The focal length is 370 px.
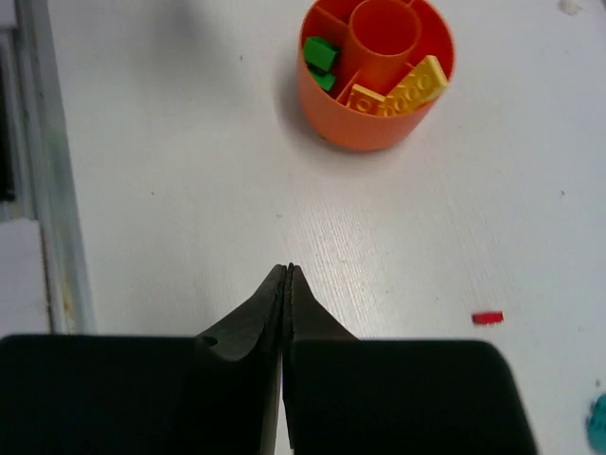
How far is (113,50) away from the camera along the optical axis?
1.409ft

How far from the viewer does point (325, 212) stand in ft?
1.32

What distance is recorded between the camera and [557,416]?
372mm

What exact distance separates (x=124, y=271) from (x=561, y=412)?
1.537 feet

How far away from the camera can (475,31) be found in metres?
0.47

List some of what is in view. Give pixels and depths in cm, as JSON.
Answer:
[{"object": "round orange plastic bowl", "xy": [365, 133], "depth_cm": 35.5}, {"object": "tiny red plastic brick", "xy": [488, 318], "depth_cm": 37.7}, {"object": "white table", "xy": [170, 191], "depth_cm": 39.7}]

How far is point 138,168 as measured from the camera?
40.0 cm

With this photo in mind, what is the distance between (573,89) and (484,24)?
0.456 ft

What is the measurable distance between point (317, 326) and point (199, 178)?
34.6cm

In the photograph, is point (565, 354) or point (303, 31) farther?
point (565, 354)

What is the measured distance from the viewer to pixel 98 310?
365mm

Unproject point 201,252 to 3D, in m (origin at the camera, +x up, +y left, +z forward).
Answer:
(-0.020, 0.106, 0.385)

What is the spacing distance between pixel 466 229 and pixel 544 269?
9.7 centimetres

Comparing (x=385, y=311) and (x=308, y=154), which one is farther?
(x=308, y=154)

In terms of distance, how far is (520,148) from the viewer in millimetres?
437

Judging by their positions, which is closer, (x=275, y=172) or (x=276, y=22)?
(x=275, y=172)

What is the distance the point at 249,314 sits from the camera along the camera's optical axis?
94 mm

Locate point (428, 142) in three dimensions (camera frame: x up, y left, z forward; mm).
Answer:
(105, -146, 430)
